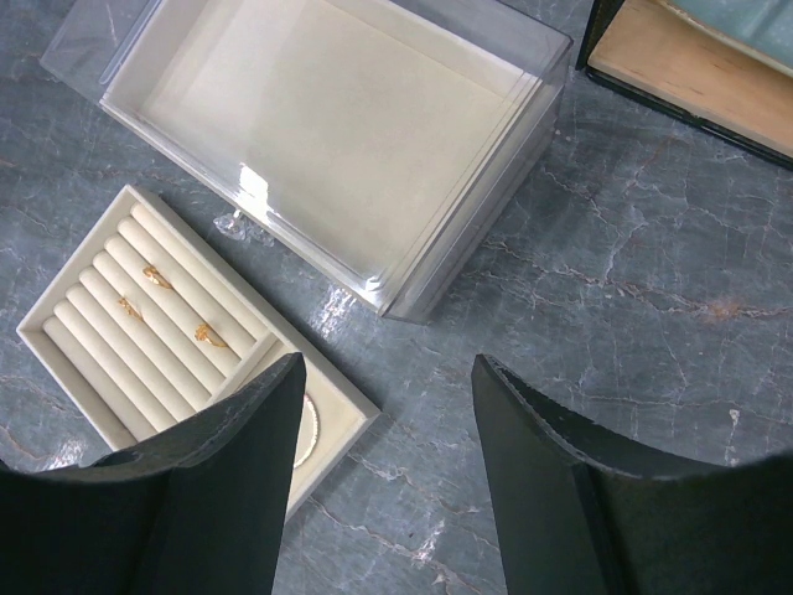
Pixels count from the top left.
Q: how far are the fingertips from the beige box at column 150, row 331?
Approx. 24 centimetres
